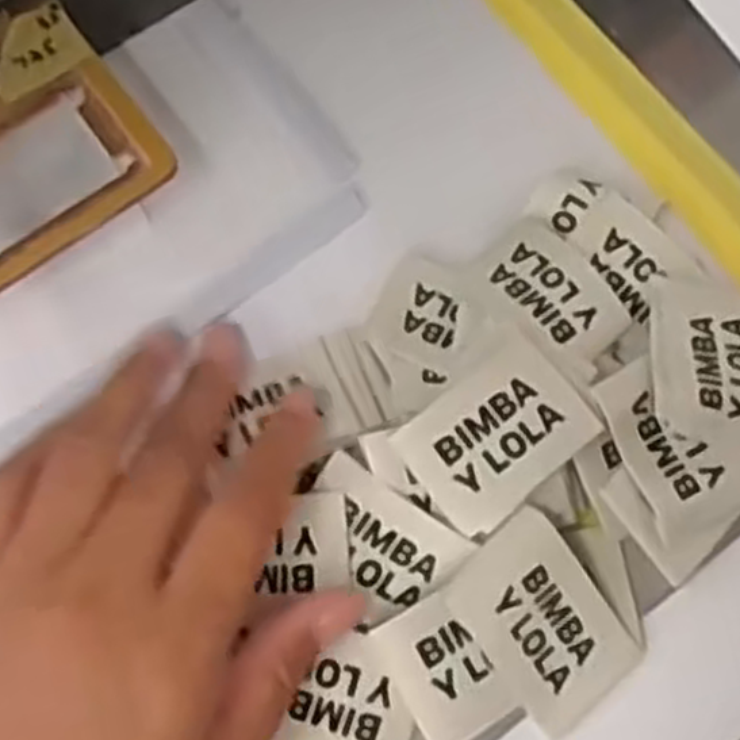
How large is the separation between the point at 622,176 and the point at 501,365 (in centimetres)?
8.8

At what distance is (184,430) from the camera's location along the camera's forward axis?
0.917ft

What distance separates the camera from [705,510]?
0.290m

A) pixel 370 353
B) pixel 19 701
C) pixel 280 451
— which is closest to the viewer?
pixel 19 701

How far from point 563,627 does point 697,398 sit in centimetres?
7.1

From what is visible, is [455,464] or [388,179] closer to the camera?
[455,464]

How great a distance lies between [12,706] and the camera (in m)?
0.234

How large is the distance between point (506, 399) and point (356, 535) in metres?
0.053

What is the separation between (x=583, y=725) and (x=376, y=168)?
17.2 cm

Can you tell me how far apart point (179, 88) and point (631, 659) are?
0.723 feet

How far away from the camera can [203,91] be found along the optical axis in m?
0.341

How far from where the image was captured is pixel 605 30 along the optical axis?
1.136 feet

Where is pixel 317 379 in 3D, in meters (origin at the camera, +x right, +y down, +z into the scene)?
(-0.015, 0.003, 0.310)

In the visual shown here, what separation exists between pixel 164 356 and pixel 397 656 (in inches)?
4.17

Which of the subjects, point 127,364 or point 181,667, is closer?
point 181,667

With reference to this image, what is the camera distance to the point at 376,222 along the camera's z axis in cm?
32.7

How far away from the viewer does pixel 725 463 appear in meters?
0.294

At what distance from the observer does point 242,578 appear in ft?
0.836

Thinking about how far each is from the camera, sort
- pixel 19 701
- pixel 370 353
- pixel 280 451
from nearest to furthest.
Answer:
pixel 19 701, pixel 280 451, pixel 370 353

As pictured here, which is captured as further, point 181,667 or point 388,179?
point 388,179

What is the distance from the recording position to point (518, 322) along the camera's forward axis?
0.298 meters

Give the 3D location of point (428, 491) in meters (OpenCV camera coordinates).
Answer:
(0.015, 0.032, 0.282)

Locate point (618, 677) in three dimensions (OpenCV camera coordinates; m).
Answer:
(0.066, 0.081, 0.287)
